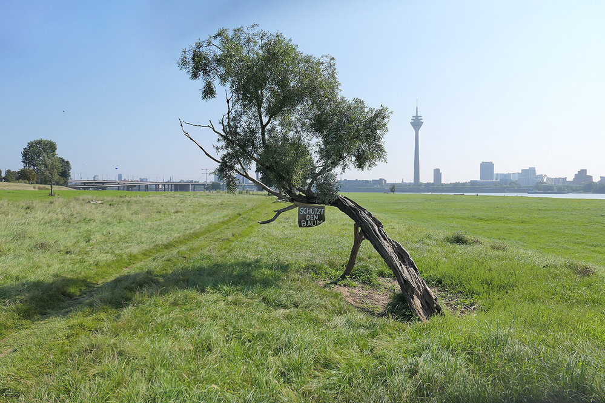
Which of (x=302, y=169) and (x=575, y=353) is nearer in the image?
(x=575, y=353)

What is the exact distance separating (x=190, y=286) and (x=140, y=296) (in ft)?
5.04

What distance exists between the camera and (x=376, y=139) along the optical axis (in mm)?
12367

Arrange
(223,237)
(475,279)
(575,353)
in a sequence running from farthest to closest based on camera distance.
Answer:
(223,237), (475,279), (575,353)

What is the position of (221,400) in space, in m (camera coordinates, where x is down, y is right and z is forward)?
(2.92, -1.19, 4.26)

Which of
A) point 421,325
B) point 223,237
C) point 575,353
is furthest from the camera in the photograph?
point 223,237

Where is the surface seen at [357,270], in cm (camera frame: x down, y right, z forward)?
(287, 225, 1200)

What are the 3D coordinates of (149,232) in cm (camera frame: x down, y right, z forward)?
(209, -1027, 1945)

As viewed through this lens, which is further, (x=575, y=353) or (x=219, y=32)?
(x=219, y=32)

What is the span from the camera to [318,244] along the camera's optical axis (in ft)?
56.9

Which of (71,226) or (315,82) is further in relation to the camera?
(71,226)

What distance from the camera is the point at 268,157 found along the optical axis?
1147 centimetres

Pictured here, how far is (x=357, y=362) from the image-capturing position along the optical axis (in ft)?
16.4

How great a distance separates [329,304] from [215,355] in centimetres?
367

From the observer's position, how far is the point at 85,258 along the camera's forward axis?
12.5m

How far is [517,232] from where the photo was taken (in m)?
26.4

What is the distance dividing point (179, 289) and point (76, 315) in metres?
2.54

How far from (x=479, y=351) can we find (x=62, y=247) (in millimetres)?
16807

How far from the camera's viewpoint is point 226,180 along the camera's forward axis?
1311cm

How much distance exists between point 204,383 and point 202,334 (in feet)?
4.93

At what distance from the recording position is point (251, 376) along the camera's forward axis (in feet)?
15.6

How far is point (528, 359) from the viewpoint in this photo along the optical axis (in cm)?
457

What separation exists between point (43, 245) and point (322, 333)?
14.8 metres
